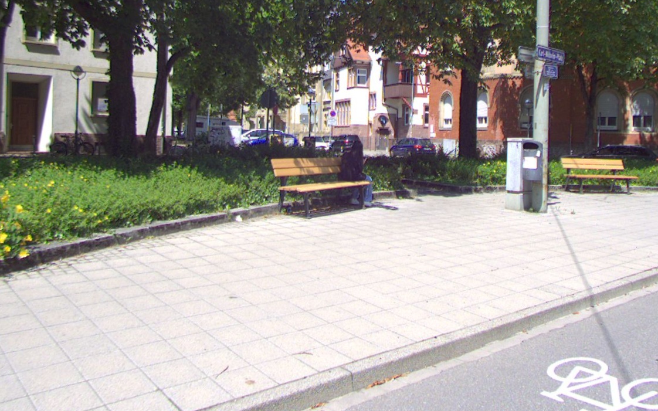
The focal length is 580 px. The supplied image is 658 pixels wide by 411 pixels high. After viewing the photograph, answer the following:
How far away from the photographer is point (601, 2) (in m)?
14.7

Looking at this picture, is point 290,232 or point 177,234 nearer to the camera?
point 177,234

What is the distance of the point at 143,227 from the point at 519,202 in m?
7.20

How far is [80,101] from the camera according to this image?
26554mm

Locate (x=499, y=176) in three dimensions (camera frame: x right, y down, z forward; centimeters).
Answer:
(424, -71, 1457)

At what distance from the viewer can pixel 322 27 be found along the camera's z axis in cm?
1509

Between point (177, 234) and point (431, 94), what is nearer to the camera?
point (177, 234)

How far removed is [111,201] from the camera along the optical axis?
667cm

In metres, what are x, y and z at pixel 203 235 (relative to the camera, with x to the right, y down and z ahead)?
(-1.50, 0.34, 6.96)

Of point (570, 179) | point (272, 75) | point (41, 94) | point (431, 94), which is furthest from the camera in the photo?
point (272, 75)

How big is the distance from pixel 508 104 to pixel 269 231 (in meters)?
31.2

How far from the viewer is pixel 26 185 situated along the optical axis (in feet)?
20.8

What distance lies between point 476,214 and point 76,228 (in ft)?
20.9

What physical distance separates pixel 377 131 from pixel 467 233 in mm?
51275

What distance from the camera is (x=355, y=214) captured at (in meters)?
9.11

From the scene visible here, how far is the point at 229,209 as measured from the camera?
26.7ft

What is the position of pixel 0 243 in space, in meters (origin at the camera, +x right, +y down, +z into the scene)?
(-2.89, 0.32, 5.12)

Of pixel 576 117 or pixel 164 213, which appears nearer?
pixel 164 213

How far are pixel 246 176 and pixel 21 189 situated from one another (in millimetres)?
3623

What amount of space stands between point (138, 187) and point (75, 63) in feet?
71.0

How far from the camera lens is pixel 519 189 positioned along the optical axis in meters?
11.1

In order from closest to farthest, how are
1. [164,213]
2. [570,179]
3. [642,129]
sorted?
[164,213], [570,179], [642,129]

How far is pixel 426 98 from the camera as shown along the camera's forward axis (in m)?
54.9
